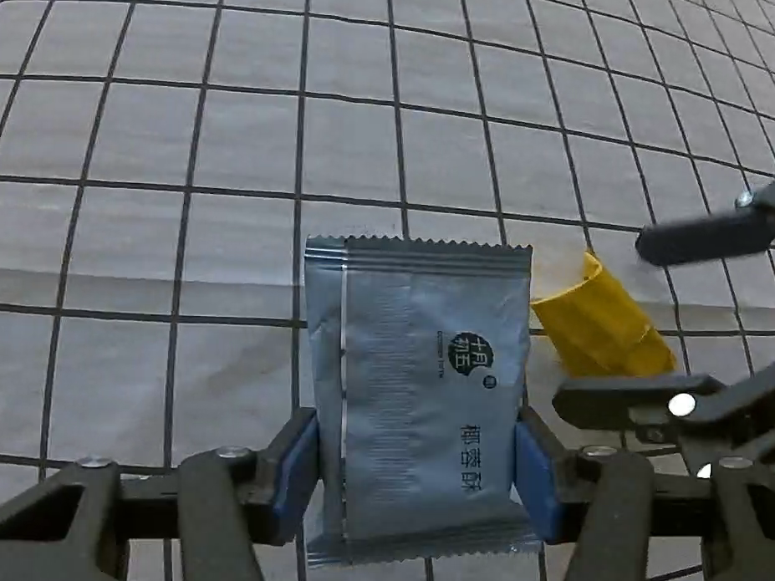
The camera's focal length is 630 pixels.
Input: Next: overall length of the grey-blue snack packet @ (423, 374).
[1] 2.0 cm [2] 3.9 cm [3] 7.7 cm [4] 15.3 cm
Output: [3] 7.7 cm
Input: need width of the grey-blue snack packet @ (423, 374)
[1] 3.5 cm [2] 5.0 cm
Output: [2] 5.0 cm
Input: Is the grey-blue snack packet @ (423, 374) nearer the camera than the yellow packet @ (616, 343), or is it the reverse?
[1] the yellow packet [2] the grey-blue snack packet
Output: [2] the grey-blue snack packet
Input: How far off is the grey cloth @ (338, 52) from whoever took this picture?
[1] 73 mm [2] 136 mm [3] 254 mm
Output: [3] 254 mm
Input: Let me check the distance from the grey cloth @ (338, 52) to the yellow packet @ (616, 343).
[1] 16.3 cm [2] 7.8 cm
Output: [1] 16.3 cm
